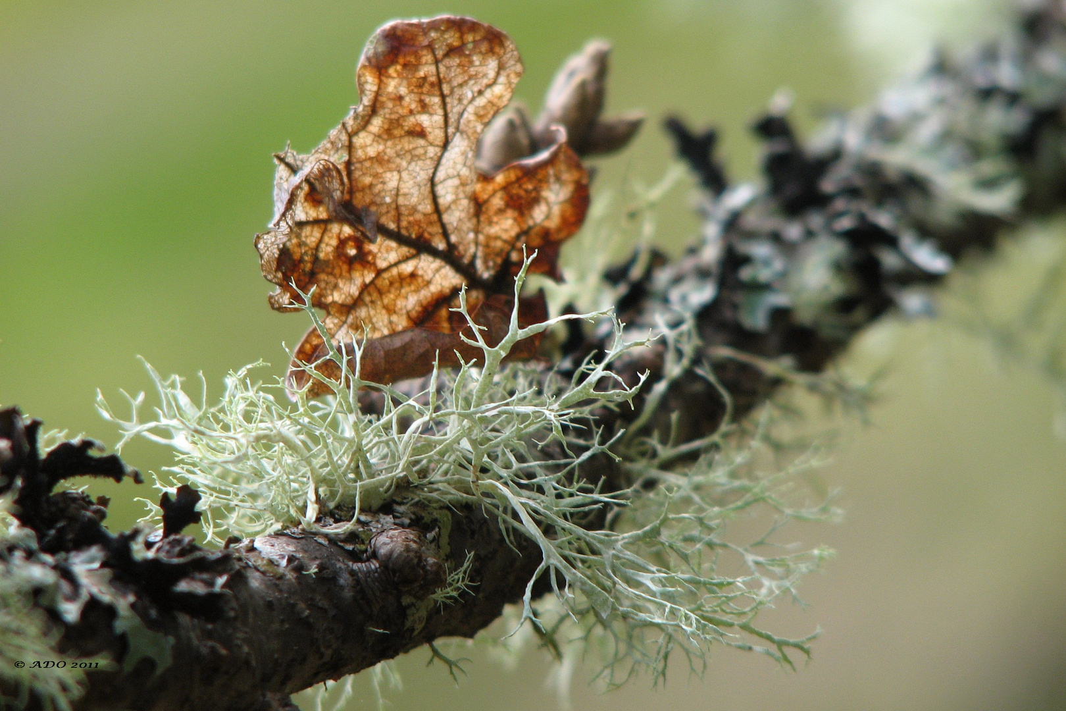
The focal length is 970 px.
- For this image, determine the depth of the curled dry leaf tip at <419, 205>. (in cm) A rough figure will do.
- 9 cm
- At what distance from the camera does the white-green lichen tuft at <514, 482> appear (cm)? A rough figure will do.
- 9 cm
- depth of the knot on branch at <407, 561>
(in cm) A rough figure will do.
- 8 cm
